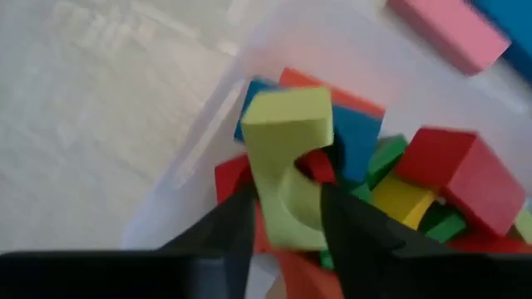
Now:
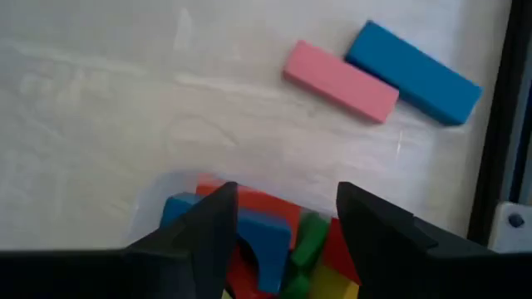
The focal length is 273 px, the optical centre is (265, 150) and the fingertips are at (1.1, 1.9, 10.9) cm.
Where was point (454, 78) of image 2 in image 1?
out of view
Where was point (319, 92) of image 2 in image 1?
[425, 23]
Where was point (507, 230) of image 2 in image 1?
out of view
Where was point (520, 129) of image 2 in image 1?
out of view
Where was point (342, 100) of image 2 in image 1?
[449, 35]
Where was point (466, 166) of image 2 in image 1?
out of view
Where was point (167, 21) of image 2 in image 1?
out of view
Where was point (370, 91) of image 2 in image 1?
[480, 35]
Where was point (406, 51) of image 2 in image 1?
out of view
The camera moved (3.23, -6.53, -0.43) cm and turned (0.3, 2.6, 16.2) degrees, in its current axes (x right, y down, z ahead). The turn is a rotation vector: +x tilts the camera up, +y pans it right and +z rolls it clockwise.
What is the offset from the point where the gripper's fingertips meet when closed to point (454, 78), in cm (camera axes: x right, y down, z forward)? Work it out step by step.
Match in image 1: out of view, so can't triangulate
Estimated depth ≈ 17.6 cm
Right of the camera ≈ 12.4 cm
Down from the camera ≈ -4.7 cm
From the fingertips = (right, down, depth) - fingertips = (12.4, -4.7, 17.6) - (1.1, 1.9, 10.9) = (11.3, -6.6, 6.7) cm
Between the fingers? no
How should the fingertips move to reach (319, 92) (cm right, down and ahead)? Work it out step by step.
Match in image 1: (425, 23)
Lens distortion: small
With the camera's turn undone = (425, 23) rotated by (-0.3, -2.6, -16.2) degrees = (368, -9)
Disparity in y = -9 - 92 = -101 px
Pixels from centre = -9 - 150 = -159 px
Depth = (focal length * move down - pixels from centre * move ahead) / disparity = (273 * (-6.53) - (-159) * (-0.43)) / (-101) = (-1782.69 - 68.37) / (-101) = -1851.06 / (-101) = 18.3 cm
Right of the camera = (x - centre x) * depth / focal length = (319 - 265) * 18.3 / 273 = 3.6 cm
Down from the camera = (y - centre y) * depth / focal length = (92 - 150) * 18.3 / 273 = -3.9 cm
From the fingertips = (right, down, depth) - fingertips = (3.6, -3.9, 18.3) - (1.1, 1.9, 10.9) = (2.5, -5.8, 7.4) cm
Between the fingers? no
